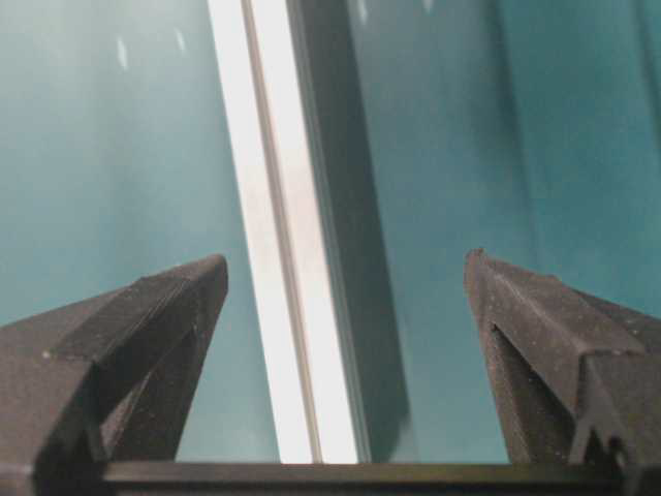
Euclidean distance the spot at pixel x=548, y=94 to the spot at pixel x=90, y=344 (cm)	25.2
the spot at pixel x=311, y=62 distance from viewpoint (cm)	30.1
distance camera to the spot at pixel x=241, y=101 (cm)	29.1
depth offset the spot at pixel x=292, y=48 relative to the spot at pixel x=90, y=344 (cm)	19.2
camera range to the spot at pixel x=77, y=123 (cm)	31.4
